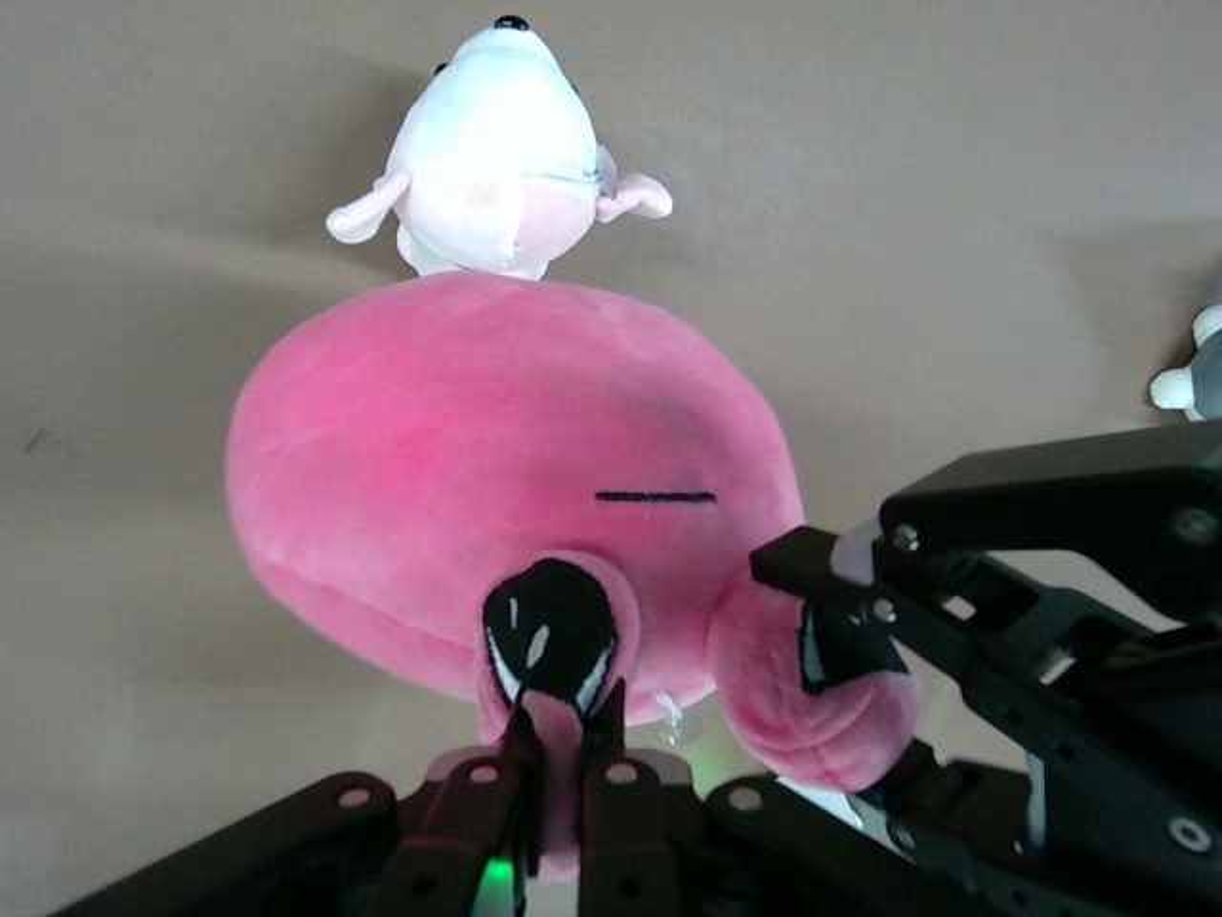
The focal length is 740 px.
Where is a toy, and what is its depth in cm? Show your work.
Position in the image: (499, 176)
Edges: (413, 108), (545, 268)
Size in the image = sqrt((545 - 413)**2 + (268 - 108)**2) = 207 px
Real size ~ 9.6 cm
Distance = focal length * real size / size in the image = 740 * 9.6 / 207 = 34.3 cm
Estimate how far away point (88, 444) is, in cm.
46.4
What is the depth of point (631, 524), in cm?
17.4
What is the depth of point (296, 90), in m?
0.436
